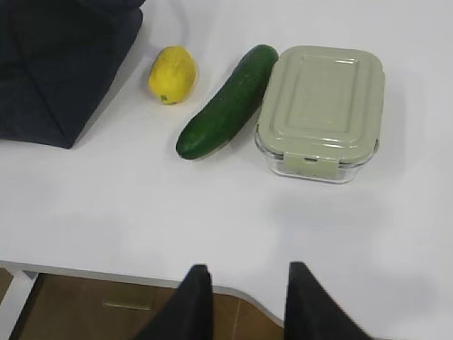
3D distance between the lemon at (173, 72) and the cucumber at (226, 113): 8 centimetres
the lemon at (173, 72) physical width: 6 centimetres
the cucumber at (226, 113) width: 4 centimetres
